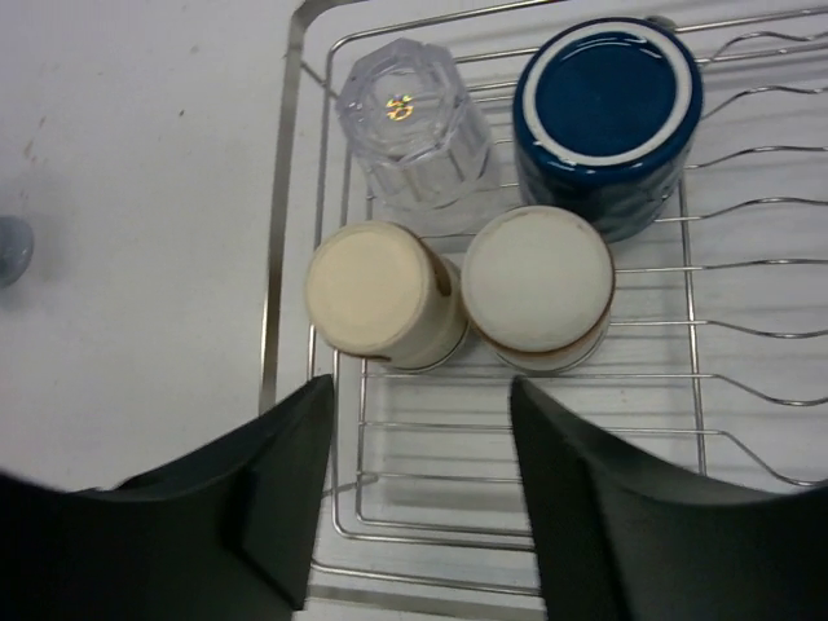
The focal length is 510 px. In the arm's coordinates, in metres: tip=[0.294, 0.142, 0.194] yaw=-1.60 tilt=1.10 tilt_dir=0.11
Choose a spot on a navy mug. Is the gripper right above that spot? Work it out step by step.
Navy mug: at (608, 104)
Going straight down, the gripper lands at: (496, 404)
Offset right in the image ~ 0.066 m
Offset up in the image ~ 0.124 m
Image right, in the arm's axes = (cos(yaw), sin(yaw)) = (cos(-1.60), sin(-1.60)) = (-0.029, -1.000)
Image up, in the arm's axes = (-sin(yaw), cos(yaw)) = (1.000, -0.029)
Move = offset right * image right + offset up * image up = 0.066 * (-0.029, -1.000) + 0.124 * (1.000, -0.029) = (0.122, -0.070) m
Goal = tip + move = (0.294, 0.142) + (0.122, -0.070) = (0.416, 0.072) m
Length of the move = sqrt(0.122**2 + (-0.070)**2) = 0.141 m
Lined up (within 0.02 m)? 0.141 >= 0.02, so no
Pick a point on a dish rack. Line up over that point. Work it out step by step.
Dish rack: at (740, 264)
Going straight down, the gripper lands at: (496, 404)
Offset right in the image ~ 0.148 m
Offset up in the image ~ 0.080 m
Image right, in the arm's axes = (cos(yaw), sin(yaw)) = (cos(-1.60), sin(-1.60)) = (-0.029, -1.000)
Image up, in the arm's axes = (-sin(yaw), cos(yaw)) = (1.000, -0.029)
Move = offset right * image right + offset up * image up = 0.148 * (-0.029, -1.000) + 0.080 * (1.000, -0.029) = (0.076, -0.150) m
Goal = tip + move = (0.294, 0.142) + (0.076, -0.150) = (0.370, -0.008) m
Length of the move = sqrt(0.076**2 + (-0.150)**2) = 0.168 m
Lined up already (within 0.02 m)? 0.168 >= 0.02, so no
